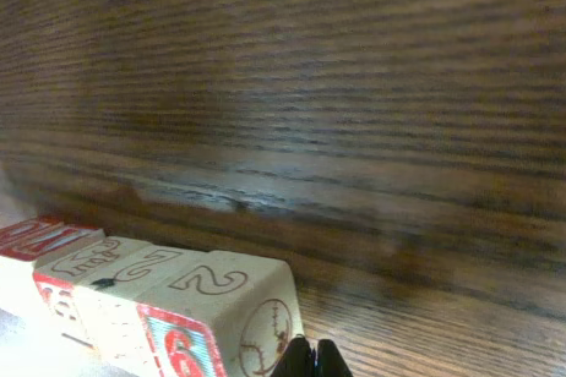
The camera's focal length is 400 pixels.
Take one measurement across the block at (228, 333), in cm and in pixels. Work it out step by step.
Real size ~ 3.9 cm
Edge pixels: (155, 358), (298, 311)
Apparent size = sqrt((298 - 155)**2 + (358 - 311)**2) = 151 px
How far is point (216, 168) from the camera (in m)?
0.111
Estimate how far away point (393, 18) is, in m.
0.072
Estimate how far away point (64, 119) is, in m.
0.145
